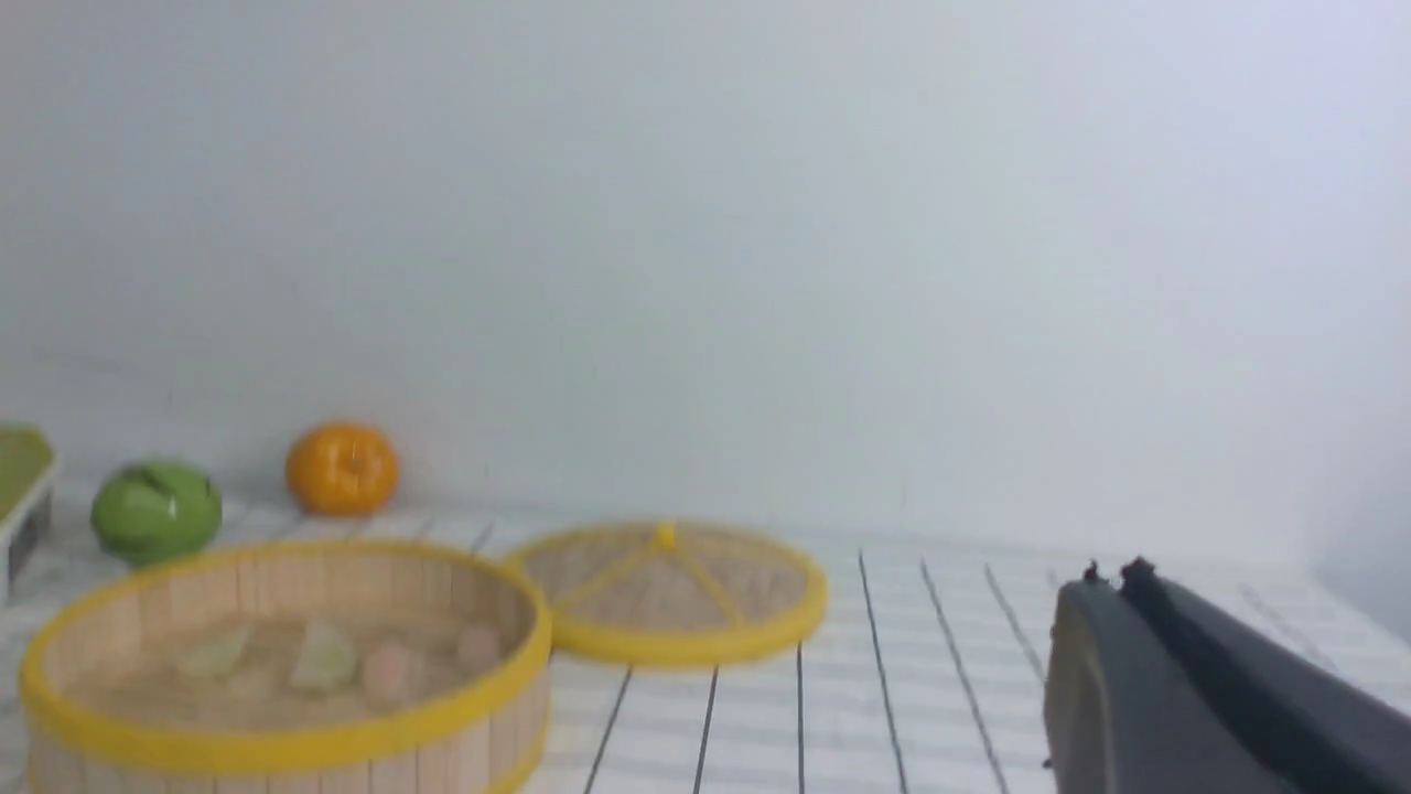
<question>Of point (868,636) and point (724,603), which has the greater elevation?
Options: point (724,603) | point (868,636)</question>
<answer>point (724,603)</answer>
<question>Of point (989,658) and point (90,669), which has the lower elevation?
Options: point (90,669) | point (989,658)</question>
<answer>point (989,658)</answer>
